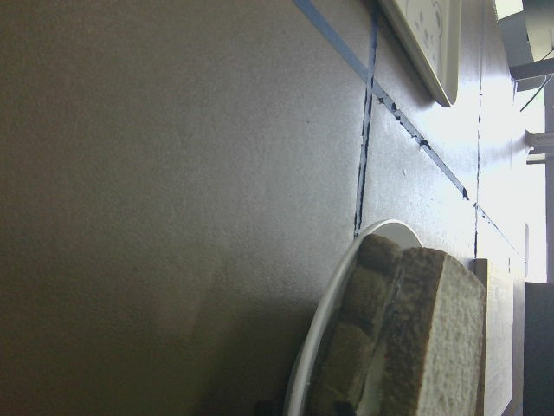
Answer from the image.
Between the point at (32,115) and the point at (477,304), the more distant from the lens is the point at (477,304).
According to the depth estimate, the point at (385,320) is 6.3 inches from the camera.
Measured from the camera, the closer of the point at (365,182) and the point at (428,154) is the point at (365,182).
